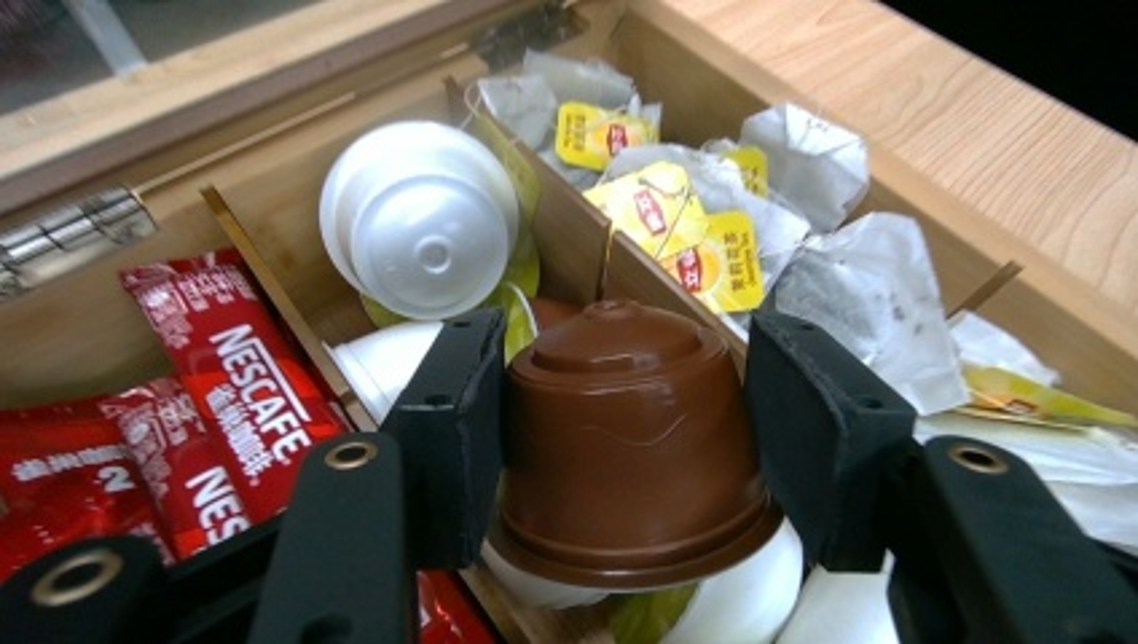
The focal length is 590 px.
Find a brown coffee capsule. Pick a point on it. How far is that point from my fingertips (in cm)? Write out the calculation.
Where the fingertips would meet: at (618, 361), depth: about 11.4 cm
Brown coffee capsule: at (624, 449), depth: about 7.5 cm
Forward = object depth - fingertip depth = 7.5 - 11.4 = -3.9 cm
Right of the fingertips: about -0.3 cm
Down from the fingertips: about 0.9 cm
Distance = sqrt(forward^2 + right^2 + down^2) = sqrt((-3.9)^2 + (-0.3)^2 + 0.9^2) = 4.0 cm
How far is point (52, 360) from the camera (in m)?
0.139
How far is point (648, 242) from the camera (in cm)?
16.0
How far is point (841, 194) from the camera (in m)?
0.157
